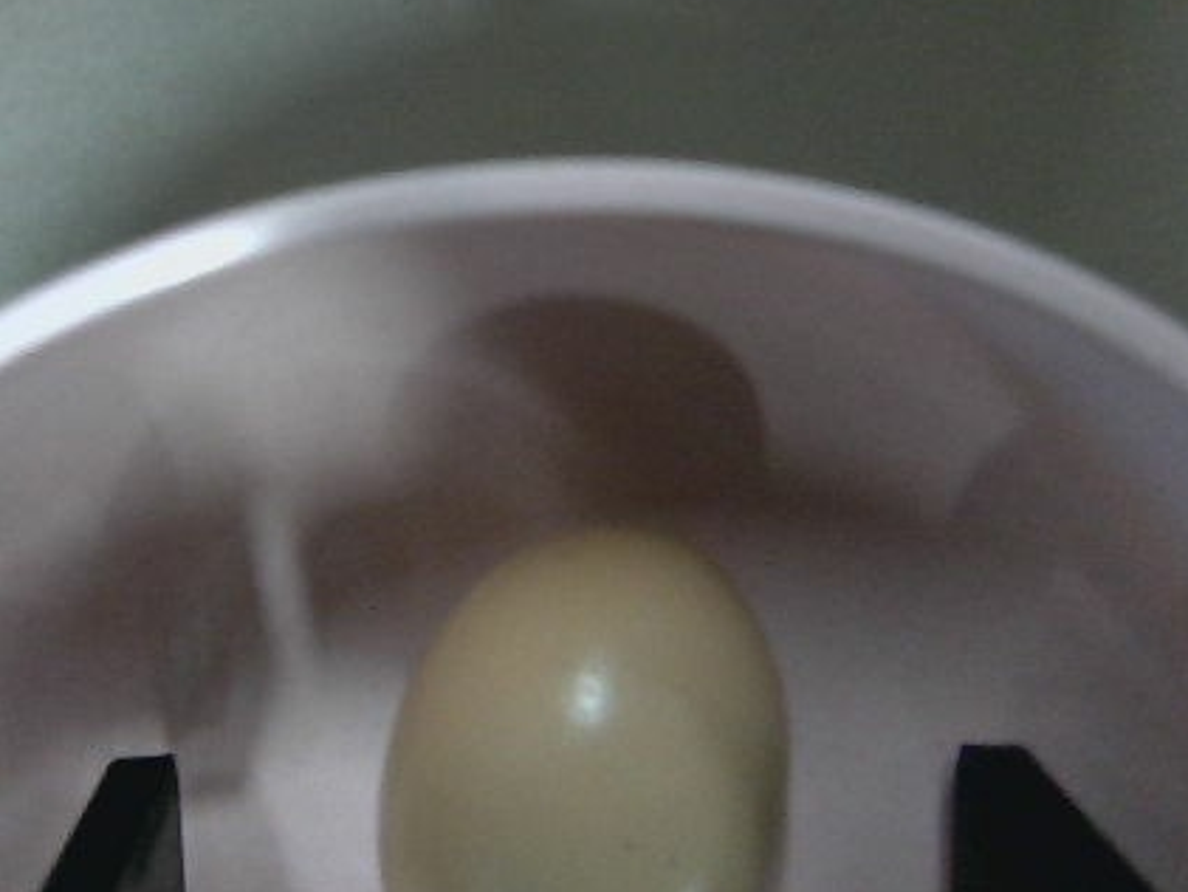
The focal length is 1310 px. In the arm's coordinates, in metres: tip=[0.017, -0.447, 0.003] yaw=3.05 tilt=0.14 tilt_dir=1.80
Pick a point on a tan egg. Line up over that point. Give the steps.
Tan egg: at (582, 797)
Going straight down, the gripper lands at: (557, 789)
Gap right in the image ≈ -0.002 m
Gap up in the image ≈ 0.023 m
Image right, in the arm's axes = (cos(yaw), sin(yaw)) = (cos(3.05), sin(3.05)) = (-0.996, 0.091)
Image up, in the arm's axes = (-sin(yaw), cos(yaw)) = (-0.091, -0.996)
Move = gap right × image right + gap up × image up = -0.002 × (-0.996, 0.091) + 0.023 × (-0.091, -0.996) = (0.000, -0.023) m
Goal = tip + move = (0.017, -0.447) + (0.000, -0.023) = (0.017, -0.470) m
Length of the move = √(0.000² + (-0.023)²) = 0.023 m
Already lined up (within 0.02 m)? 0.023 ≥ 0.02, so no
